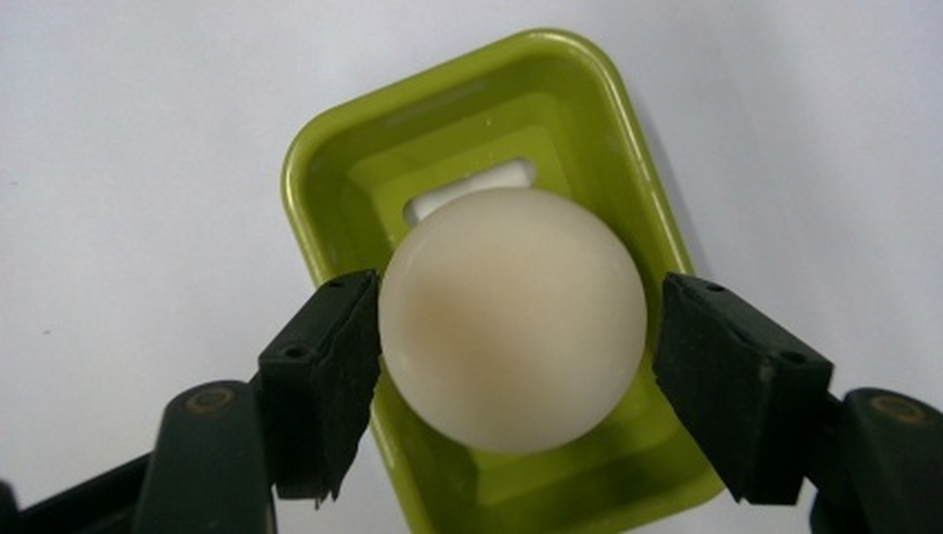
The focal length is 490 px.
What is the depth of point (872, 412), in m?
0.059
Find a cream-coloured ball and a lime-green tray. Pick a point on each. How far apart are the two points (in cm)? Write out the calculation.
Cream-coloured ball: pixel (512, 294), depth ≈ 11.3 cm
Lime-green tray: pixel (525, 101), depth ≈ 14.5 cm
Gap across the image ≈ 5.7 cm
Depth gap = 14.5 - 11.3 = 3.2 cm
Distance = sqrt(gap across the image^2 + depth gap^2) = sqrt(5.7^2 + 3.2^2) = 6.5 cm
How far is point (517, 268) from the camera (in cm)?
11.3
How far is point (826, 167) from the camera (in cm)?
15.2
